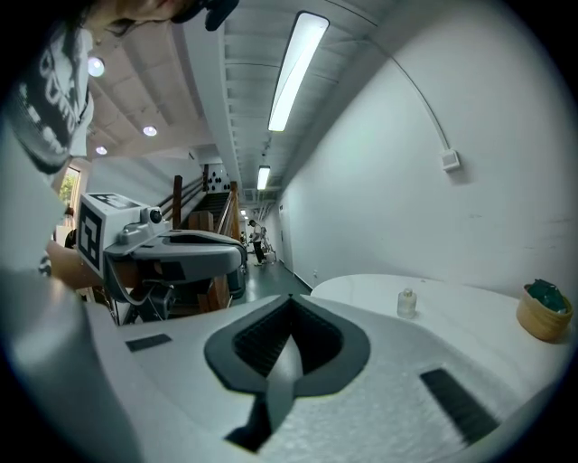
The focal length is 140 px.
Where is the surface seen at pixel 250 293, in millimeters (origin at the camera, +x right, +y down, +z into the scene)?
(-898, 1439, 2886)

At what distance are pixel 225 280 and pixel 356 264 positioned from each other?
1924 mm

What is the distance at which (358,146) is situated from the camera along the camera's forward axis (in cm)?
98.8

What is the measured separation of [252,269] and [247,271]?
0.206 metres

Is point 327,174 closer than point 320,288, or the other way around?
point 320,288

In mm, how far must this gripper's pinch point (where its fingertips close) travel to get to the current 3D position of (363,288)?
757

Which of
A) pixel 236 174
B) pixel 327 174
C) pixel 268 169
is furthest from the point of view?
pixel 236 174

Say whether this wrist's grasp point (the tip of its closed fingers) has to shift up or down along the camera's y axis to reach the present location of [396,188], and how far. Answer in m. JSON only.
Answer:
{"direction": "up", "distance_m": 0.318}

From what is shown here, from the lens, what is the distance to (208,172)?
17.545ft

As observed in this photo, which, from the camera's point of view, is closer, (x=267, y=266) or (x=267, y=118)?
(x=267, y=118)

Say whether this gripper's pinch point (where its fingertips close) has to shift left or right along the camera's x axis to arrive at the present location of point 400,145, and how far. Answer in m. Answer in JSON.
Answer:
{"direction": "right", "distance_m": 0.682}

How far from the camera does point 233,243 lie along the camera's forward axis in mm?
144

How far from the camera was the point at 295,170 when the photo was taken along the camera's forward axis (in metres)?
2.749

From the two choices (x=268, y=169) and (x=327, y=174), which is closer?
(x=327, y=174)

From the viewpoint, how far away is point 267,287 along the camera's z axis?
125.80 inches

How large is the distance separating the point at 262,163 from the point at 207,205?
9.313 ft

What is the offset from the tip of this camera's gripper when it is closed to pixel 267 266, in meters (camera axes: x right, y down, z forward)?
(-0.825, 1.295, 4.869)

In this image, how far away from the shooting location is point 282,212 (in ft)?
14.628

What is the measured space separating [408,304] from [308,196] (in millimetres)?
2063

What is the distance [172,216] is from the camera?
2.964 meters

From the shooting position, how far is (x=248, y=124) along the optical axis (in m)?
1.668

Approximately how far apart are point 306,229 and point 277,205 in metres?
2.795

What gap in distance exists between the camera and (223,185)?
5.555m

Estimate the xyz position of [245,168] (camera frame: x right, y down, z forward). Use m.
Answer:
(-1.139, -1.567, 3.206)

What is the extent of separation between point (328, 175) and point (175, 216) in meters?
3.850

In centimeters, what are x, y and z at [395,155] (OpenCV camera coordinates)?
(66.6, -47.7, 67.5)

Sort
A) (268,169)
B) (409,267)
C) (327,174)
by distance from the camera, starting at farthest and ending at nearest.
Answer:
(268,169) → (327,174) → (409,267)
